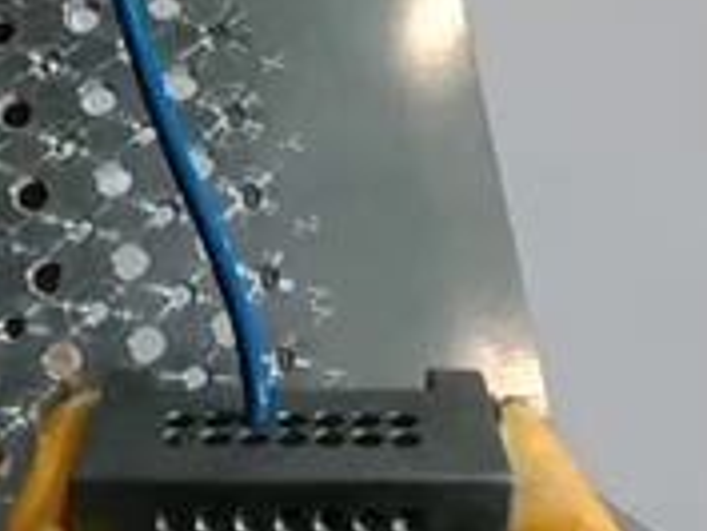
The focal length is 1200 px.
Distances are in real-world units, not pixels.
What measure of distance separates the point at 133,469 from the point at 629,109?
22.2 cm

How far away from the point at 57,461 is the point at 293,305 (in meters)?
0.164

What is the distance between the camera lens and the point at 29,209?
0.277 metres

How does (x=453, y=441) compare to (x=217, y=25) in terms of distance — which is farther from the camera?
(x=217, y=25)

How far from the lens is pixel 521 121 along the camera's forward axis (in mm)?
302

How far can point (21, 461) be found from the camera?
0.270 metres

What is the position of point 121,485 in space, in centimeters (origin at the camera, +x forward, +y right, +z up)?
(11.1, -2.2, -2.1)

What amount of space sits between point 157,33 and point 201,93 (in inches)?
0.69

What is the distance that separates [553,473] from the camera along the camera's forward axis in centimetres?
12.5

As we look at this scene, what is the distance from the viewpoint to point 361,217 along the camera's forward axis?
290 mm

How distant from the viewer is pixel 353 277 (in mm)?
288

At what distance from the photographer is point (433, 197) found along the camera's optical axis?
29.3 centimetres

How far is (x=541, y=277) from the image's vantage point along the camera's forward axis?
0.986 ft

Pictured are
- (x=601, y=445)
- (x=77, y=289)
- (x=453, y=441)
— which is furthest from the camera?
(x=601, y=445)

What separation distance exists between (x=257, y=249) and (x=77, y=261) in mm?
42

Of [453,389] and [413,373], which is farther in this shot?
[413,373]

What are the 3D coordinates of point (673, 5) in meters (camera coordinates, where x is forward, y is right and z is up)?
(0.311, 0.080, 0.065)

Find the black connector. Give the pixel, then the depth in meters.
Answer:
(293, 473), 0.112 meters
